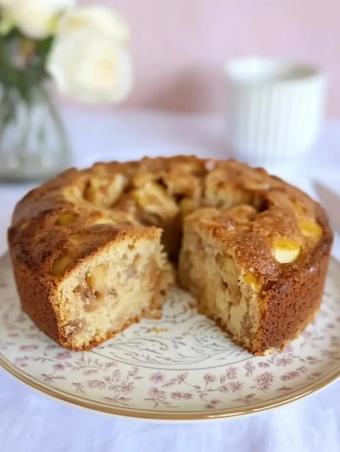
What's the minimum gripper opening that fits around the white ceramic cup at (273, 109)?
approx. 8.3 centimetres

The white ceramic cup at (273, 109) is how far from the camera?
approx. 73.4 centimetres

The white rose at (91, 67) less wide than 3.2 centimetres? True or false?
false

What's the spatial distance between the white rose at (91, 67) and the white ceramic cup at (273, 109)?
approx. 16.0 centimetres

